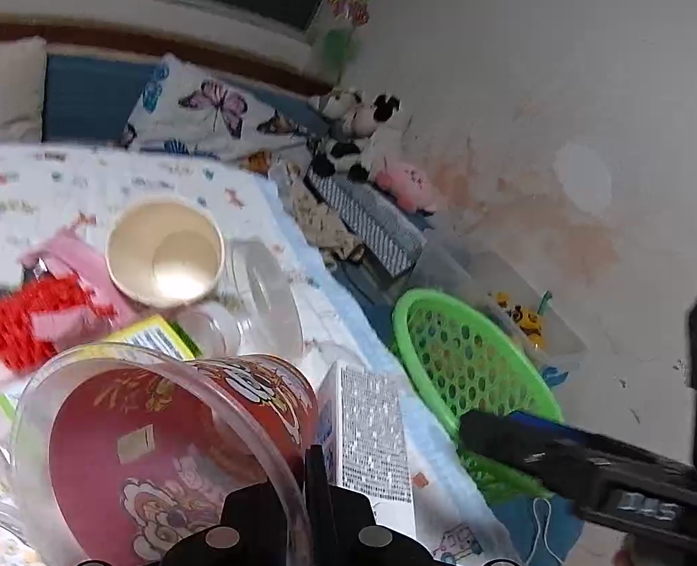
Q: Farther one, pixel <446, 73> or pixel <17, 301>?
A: Pixel <446, 73>
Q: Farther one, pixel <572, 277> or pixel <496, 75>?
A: Pixel <496, 75>
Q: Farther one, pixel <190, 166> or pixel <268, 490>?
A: Pixel <190, 166>
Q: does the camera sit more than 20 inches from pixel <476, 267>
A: Yes
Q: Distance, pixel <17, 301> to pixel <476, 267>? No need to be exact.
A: 45 inches
